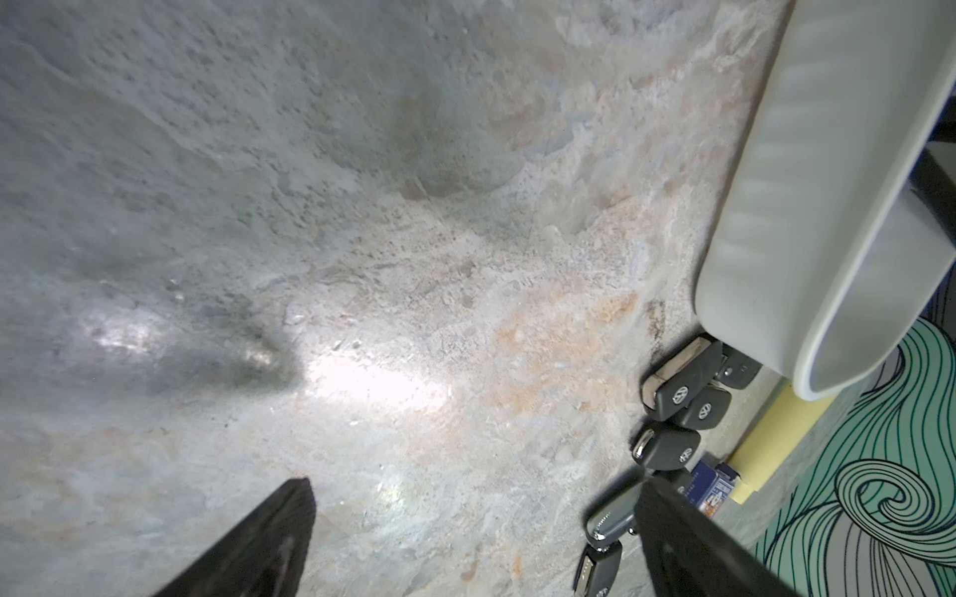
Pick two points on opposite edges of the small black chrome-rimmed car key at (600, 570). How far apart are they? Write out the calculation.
Physical size ≈ 3.2 cm
Endpoints: (578, 565), (616, 574)
Size in the image = √((616 − 578)² + (574 − 565)²) = 39 px
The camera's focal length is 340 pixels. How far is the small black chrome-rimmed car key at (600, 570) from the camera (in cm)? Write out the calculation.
Depth = focal length × physical size / size in the image = 340 × 3.2 / 39 = 27.9 cm
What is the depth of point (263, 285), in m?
0.10
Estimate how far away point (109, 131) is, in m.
0.08
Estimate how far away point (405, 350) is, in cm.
13.0
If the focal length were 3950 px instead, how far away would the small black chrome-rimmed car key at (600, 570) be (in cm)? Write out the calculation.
Depth = focal length × physical size / size in the image = 3950 × 3.2 / 39 = 324.1 cm
